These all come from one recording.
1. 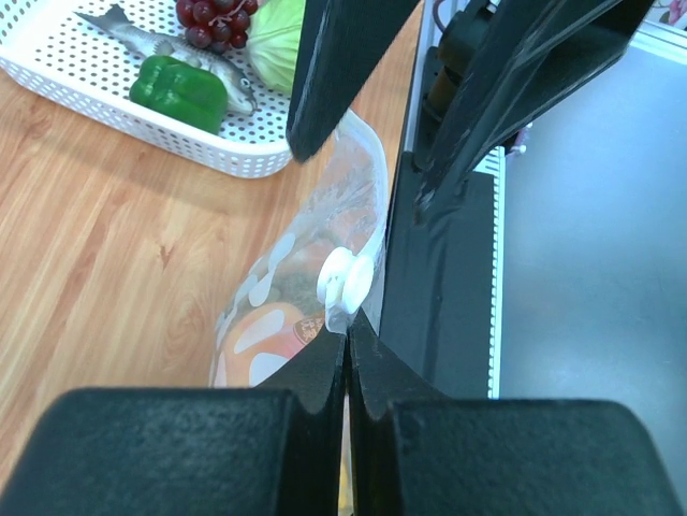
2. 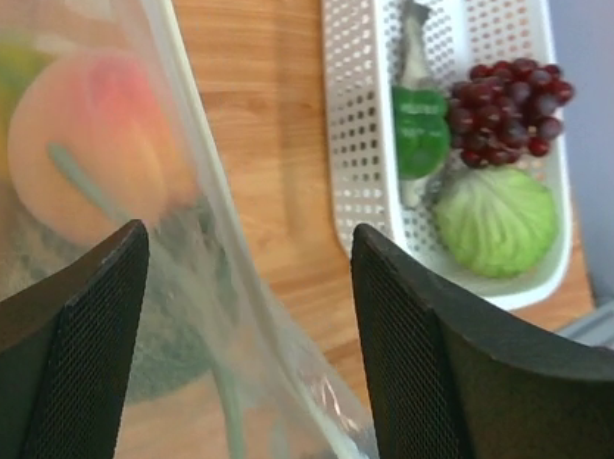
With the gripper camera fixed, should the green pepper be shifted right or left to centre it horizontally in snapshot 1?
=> right
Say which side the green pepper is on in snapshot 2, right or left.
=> right
